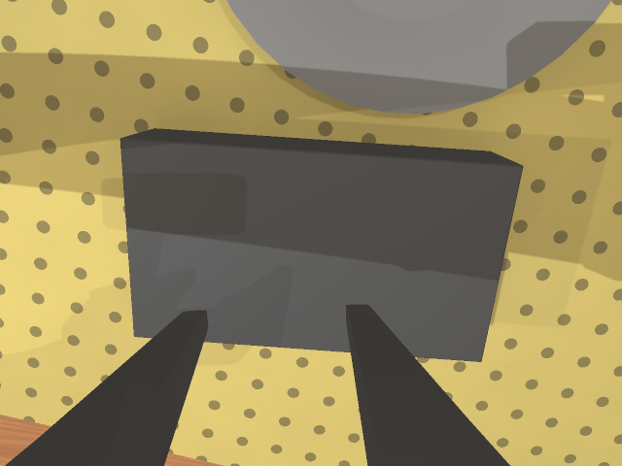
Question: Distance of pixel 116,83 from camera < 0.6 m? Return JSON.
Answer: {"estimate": true}

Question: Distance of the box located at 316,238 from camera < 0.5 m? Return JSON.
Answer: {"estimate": true}

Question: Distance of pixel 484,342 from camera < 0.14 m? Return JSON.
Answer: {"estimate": false}

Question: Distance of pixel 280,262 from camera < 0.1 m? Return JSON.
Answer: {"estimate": false}

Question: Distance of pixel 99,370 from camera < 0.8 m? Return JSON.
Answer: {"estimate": true}

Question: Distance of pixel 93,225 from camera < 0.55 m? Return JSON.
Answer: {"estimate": true}

